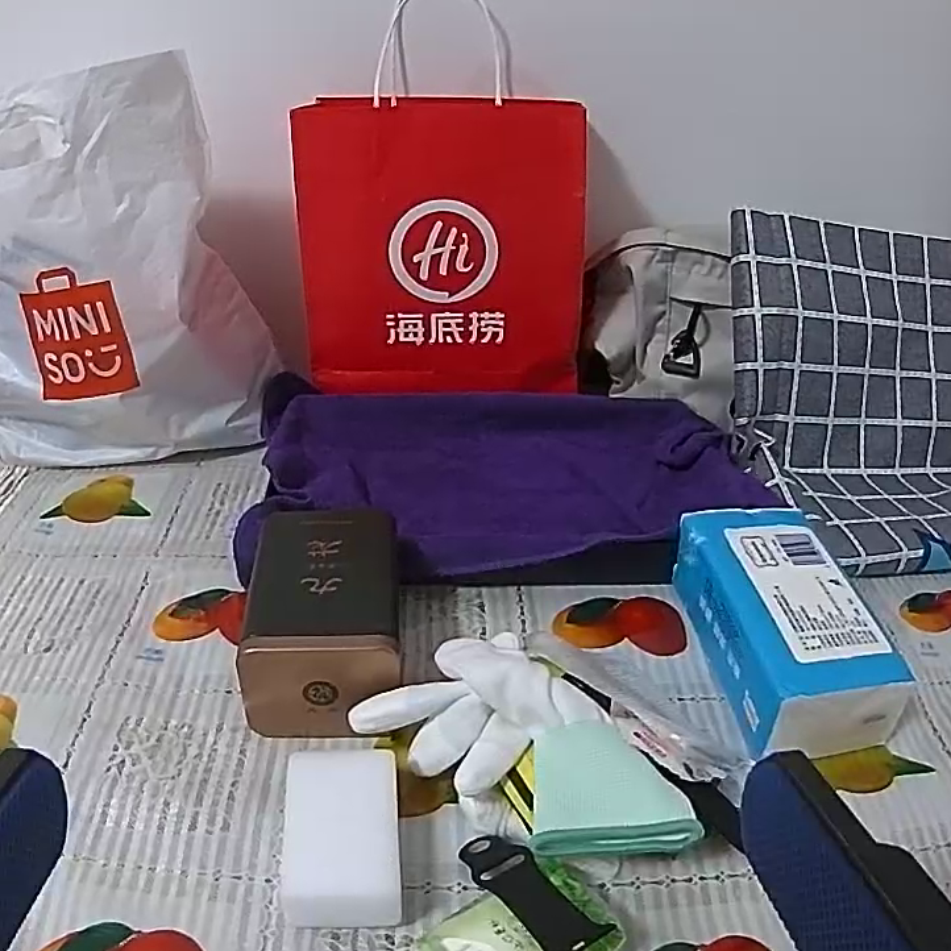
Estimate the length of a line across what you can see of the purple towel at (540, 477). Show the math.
Physical span ≈ 35.5 cm
Edges: (269, 477), (750, 477)
Span in the image = 750 - 269 = 481 px
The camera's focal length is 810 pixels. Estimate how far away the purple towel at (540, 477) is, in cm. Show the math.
Depth = focal length × physical span / span in the image = 810 × 35.5 / 481 = 59.8 cm
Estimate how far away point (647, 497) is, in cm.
59.7
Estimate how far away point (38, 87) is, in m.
0.453
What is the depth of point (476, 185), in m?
0.585
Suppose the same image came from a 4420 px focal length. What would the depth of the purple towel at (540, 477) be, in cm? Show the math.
Depth = focal length × physical span / span in the image = 4420 × 35.5 / 481 = 326.2 cm
